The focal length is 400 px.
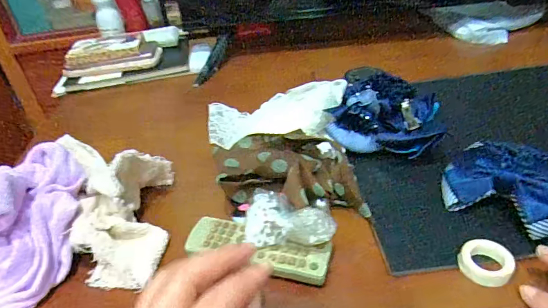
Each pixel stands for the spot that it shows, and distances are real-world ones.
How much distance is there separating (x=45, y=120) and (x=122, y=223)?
0.70 metres

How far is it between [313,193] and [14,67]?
2.688 ft

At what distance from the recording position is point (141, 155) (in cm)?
38.0

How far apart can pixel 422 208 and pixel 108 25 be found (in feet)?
2.27

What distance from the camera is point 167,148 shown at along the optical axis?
0.70m

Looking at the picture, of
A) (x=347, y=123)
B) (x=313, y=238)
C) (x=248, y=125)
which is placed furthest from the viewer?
(x=248, y=125)

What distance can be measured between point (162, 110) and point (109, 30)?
0.25m

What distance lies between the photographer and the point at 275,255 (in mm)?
321

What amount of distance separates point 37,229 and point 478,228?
1.258ft

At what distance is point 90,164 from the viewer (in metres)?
0.45

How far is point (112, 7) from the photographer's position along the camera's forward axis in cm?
78.3

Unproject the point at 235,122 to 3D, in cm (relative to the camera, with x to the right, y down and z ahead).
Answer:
(-4.9, -4.0, 50.6)

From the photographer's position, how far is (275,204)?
0.34m

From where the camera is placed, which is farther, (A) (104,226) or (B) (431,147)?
(B) (431,147)

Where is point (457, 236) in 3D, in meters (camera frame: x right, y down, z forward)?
(0.175, 0.079, 0.379)

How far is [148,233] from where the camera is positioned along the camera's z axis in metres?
0.36

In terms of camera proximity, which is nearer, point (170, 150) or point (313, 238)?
point (313, 238)

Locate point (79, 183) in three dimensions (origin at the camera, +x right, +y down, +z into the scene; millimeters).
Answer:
(-180, 27, 367)

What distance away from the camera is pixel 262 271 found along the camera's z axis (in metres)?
0.25

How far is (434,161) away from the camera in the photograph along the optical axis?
39.9 cm

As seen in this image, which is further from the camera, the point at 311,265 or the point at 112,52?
the point at 112,52

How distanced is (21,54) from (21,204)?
686 millimetres

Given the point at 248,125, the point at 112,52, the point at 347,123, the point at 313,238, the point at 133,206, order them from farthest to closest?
the point at 112,52 > the point at 248,125 > the point at 347,123 > the point at 133,206 > the point at 313,238
